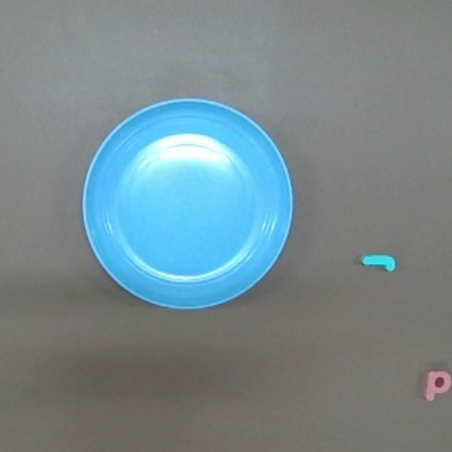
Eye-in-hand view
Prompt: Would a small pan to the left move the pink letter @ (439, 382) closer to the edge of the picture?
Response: yes

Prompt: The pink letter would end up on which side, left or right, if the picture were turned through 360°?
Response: right

